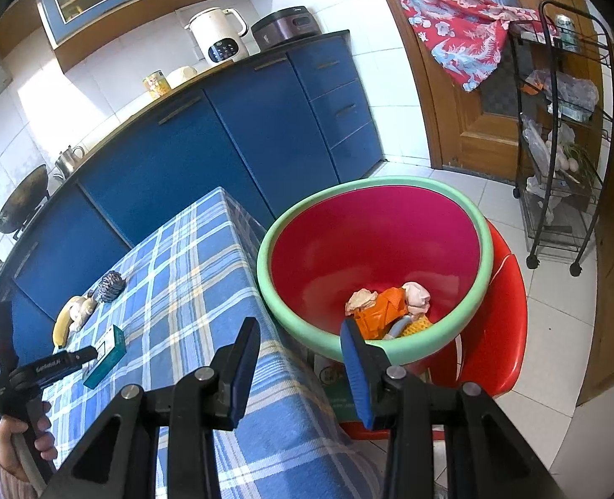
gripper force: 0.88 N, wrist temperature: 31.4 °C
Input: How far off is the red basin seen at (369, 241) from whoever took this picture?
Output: 39.3 cm
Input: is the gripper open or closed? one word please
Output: open
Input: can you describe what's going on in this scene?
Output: it's a kitchen with blue cabinets along a white tiled wall and a table covered in a blue plaid cloth. a big round tub with a pink-red inside and a pale green rim sits on a red seat, with some crumpled orange and whitish items in it. black gripper fingers show along the bottom, and there's a black wheeled rack near a wooden door.
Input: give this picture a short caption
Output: robot grippers in a blue kitchen
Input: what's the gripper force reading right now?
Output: the gripper force is 0.88 N.
